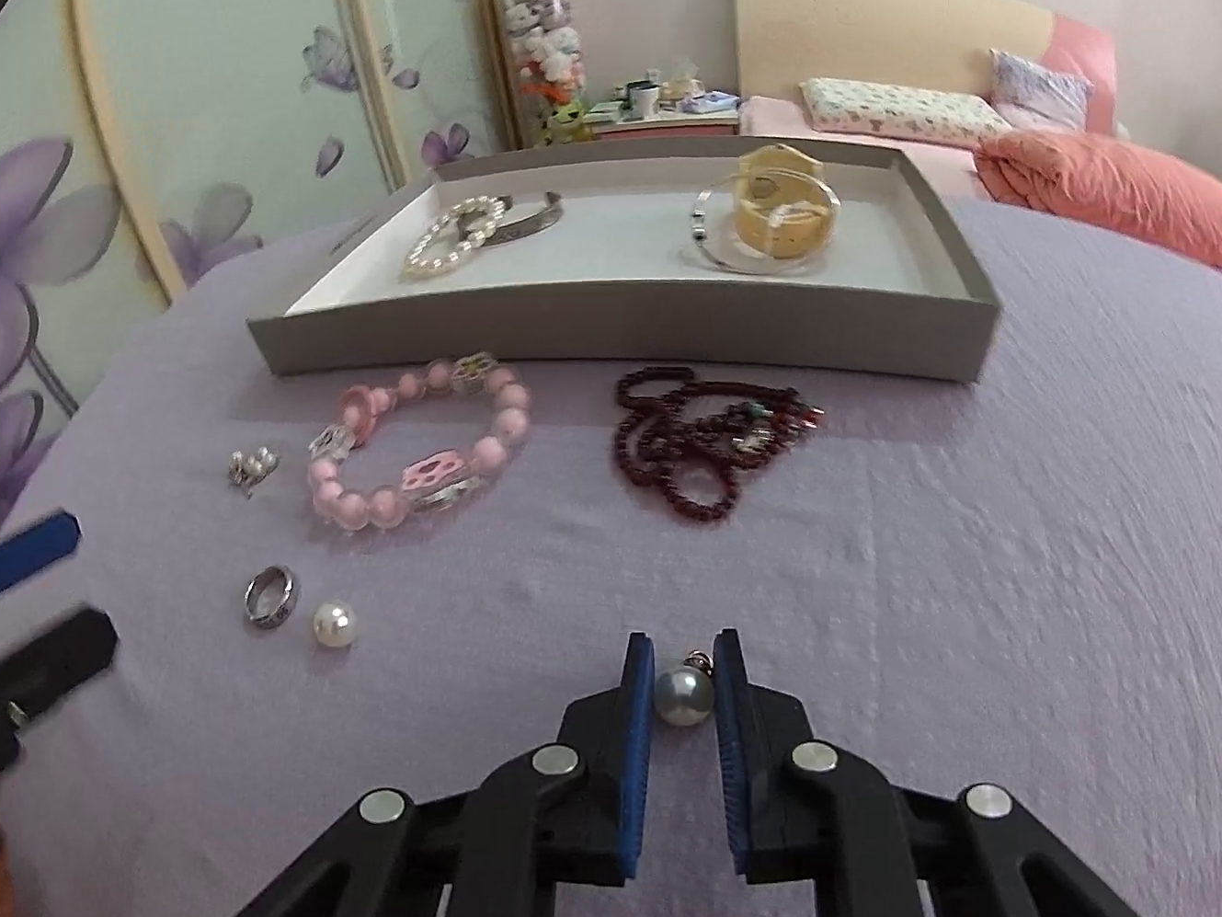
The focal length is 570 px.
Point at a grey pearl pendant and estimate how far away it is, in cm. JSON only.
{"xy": [683, 696], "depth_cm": 12.0}
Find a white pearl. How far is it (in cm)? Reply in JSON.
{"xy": [334, 623], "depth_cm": 13.3}
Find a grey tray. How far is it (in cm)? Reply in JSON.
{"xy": [594, 342], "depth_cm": 19.7}
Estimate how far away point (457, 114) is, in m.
1.417
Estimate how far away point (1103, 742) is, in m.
0.104
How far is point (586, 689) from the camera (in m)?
0.128
